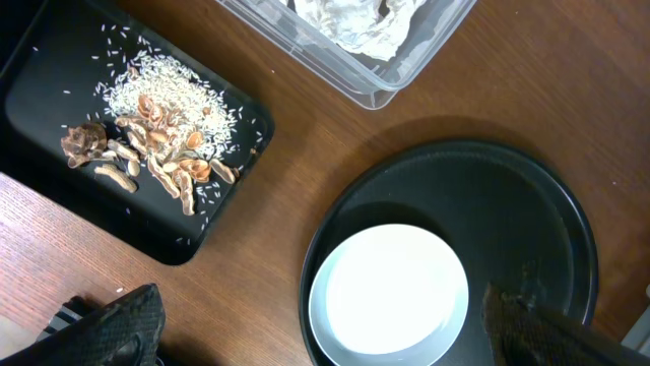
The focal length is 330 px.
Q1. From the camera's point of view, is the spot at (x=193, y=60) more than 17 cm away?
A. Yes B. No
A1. A

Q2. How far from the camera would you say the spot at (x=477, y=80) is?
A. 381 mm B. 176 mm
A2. A

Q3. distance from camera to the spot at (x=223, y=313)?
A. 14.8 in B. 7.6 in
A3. A

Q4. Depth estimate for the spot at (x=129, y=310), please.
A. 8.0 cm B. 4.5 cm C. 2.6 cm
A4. A

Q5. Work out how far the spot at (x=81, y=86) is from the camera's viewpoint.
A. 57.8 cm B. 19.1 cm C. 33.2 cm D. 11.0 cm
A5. C

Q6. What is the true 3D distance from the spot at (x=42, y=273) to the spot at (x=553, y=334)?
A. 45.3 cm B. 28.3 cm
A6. A

